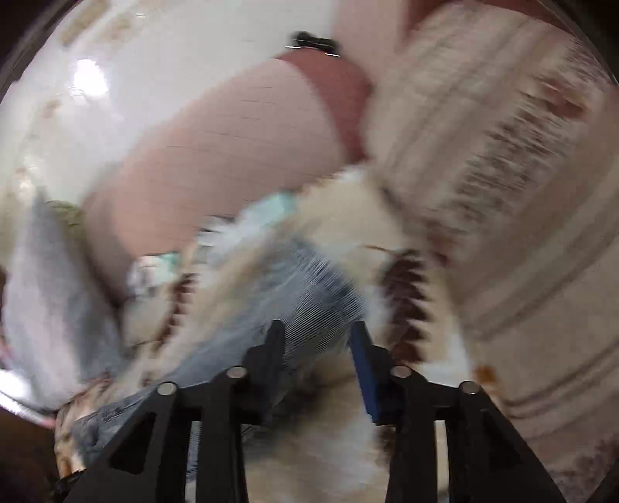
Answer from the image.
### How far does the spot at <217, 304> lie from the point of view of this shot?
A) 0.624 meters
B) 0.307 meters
B

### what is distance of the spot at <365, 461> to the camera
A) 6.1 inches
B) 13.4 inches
A

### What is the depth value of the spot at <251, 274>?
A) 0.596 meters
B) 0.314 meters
B

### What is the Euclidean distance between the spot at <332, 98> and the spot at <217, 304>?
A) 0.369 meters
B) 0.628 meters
A

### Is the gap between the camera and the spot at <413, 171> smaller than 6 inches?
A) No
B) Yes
A

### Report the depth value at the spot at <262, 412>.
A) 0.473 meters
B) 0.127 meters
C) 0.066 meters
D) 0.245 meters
C

